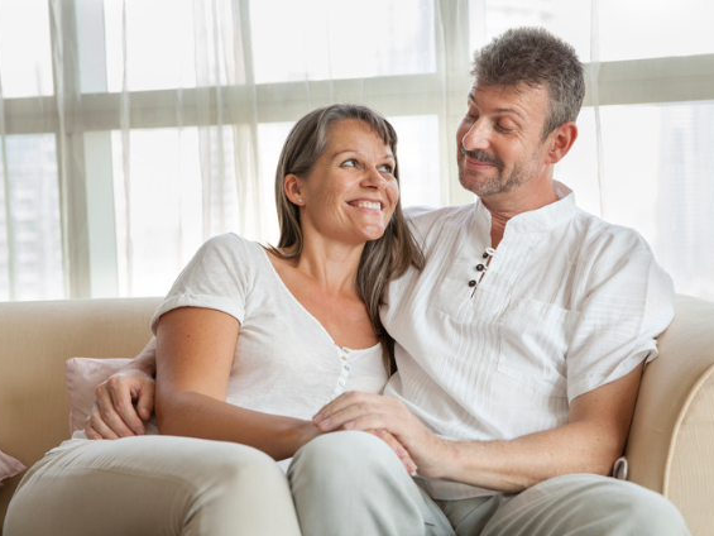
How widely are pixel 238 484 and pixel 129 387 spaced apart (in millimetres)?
501

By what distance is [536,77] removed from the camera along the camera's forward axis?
1.64 metres

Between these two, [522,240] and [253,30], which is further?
[253,30]

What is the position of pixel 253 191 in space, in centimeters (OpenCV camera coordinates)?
(-34, -25, 243)

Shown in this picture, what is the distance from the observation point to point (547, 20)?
2.28 metres

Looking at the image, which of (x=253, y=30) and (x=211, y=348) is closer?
(x=211, y=348)

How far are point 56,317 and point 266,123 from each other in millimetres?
936

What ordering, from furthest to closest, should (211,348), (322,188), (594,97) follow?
1. (594,97)
2. (322,188)
3. (211,348)

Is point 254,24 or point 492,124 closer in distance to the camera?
point 492,124

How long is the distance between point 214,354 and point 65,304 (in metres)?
0.74

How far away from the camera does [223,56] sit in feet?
8.01

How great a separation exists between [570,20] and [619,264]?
3.63 feet

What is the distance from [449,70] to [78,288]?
1.44 m

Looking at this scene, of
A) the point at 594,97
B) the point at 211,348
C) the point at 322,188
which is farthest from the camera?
the point at 594,97

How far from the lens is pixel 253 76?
2.42 m

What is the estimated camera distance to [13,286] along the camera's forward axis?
102 inches

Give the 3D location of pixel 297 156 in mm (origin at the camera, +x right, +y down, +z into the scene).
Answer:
(-138, -260, 1737)

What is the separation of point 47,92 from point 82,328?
3.47ft

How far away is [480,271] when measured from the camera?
5.29ft

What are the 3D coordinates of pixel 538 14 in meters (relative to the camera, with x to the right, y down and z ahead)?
(0.56, -0.77, 2.28)

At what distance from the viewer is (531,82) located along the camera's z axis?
164cm

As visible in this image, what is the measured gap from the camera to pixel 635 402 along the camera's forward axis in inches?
54.3

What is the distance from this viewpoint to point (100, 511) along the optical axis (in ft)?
3.65
